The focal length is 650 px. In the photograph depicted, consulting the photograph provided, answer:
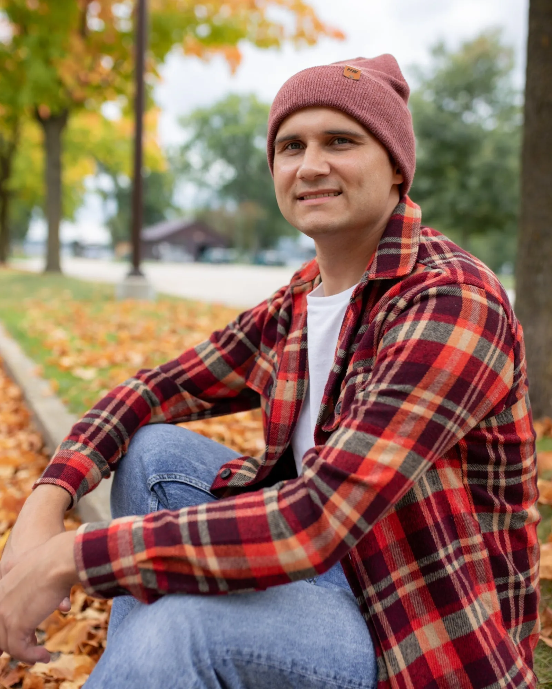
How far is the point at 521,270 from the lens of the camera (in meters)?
4.21

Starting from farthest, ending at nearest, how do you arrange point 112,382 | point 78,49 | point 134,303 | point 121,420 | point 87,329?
point 78,49, point 134,303, point 87,329, point 112,382, point 121,420

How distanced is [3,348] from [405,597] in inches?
238

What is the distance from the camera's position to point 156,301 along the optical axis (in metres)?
10.7

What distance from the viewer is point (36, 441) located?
4.09 metres

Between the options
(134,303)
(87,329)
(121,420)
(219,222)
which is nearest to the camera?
(121,420)

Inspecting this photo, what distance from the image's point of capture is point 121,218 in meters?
73.2

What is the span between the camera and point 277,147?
177cm

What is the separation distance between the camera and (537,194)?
13.2 feet

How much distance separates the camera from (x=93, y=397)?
4.48 metres

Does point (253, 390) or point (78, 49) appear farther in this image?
point (78, 49)

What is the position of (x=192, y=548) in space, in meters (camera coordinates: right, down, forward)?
(-0.16, 0.40, 1.26)

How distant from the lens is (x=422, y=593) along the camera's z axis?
4.32ft

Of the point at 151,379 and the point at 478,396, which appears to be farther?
the point at 151,379

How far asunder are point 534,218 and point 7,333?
5907mm

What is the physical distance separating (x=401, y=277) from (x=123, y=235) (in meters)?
74.5

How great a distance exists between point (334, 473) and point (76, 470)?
0.92 metres

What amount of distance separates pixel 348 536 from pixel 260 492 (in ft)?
0.66

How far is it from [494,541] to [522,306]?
3110 millimetres

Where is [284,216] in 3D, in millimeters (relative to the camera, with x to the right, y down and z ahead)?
(22, -342, 1731)

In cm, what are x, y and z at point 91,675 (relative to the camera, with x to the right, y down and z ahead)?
(-36, 65, 127)

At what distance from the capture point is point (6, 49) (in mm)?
14133

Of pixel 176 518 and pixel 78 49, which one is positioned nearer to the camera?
pixel 176 518
